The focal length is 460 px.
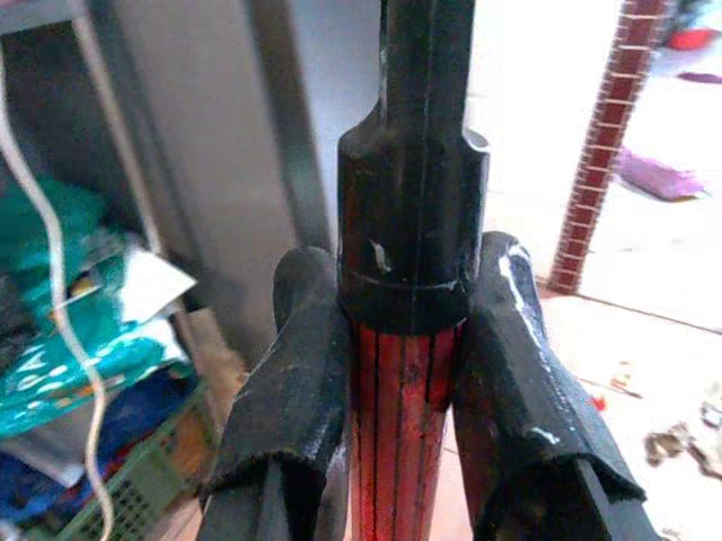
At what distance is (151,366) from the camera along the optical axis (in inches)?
22.30

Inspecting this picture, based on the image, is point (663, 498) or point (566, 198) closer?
point (663, 498)

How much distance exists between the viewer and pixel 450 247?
0.216 ft

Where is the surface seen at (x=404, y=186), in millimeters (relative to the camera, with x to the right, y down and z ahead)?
(5, -11, 62)

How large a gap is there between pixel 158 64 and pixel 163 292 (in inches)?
11.30

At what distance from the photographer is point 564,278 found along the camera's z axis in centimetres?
123.3

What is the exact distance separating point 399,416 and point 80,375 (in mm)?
561

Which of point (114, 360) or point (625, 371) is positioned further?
point (625, 371)

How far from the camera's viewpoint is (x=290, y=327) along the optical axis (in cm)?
7.4

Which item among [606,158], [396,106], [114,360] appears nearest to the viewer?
[396,106]

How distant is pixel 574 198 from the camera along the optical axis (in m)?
1.09

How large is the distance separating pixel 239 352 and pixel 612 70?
928 mm

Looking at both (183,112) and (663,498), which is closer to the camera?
(183,112)

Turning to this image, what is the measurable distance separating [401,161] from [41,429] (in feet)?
2.38

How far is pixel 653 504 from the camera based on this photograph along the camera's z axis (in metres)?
0.82

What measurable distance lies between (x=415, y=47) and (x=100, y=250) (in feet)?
2.48

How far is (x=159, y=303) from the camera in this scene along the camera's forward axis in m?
0.60

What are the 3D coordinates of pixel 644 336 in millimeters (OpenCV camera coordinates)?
(684, 167, 1122)

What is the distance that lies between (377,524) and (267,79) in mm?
491

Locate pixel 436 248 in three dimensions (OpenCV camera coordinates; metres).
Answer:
(0.010, -0.003, 0.065)

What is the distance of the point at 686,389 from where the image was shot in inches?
39.47

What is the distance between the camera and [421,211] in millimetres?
63

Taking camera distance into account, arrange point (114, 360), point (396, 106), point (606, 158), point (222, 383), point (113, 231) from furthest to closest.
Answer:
point (606, 158) > point (222, 383) > point (113, 231) > point (114, 360) > point (396, 106)
